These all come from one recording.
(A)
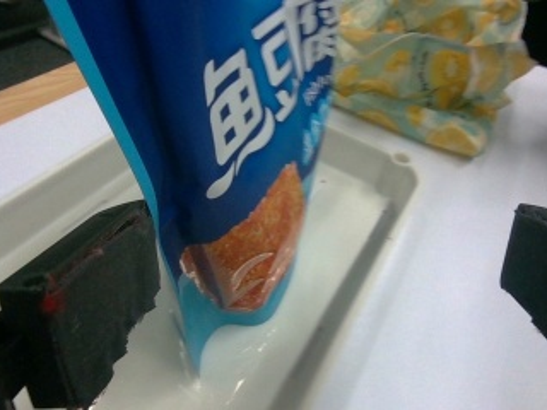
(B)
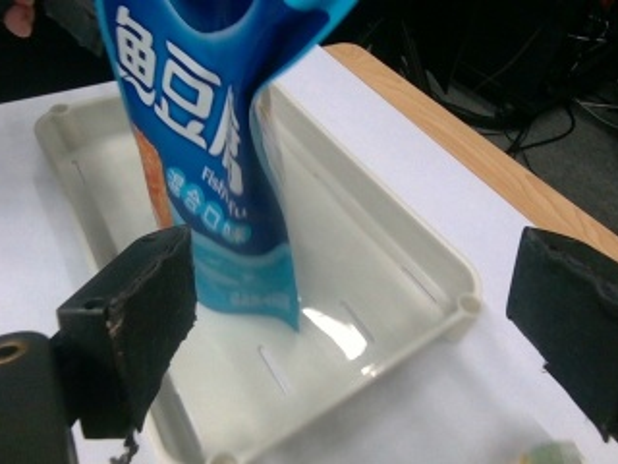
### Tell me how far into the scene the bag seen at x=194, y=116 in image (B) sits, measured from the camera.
6.7 in

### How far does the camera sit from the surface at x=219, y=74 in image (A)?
4.4 in

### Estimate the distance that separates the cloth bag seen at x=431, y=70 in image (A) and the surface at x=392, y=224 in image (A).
6.7 in

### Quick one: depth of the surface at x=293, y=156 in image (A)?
6.4 in

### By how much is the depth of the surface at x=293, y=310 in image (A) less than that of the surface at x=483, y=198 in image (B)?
5.5 in

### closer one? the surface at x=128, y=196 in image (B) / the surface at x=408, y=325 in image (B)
The surface at x=408, y=325 in image (B)

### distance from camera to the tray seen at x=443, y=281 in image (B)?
11.3 in

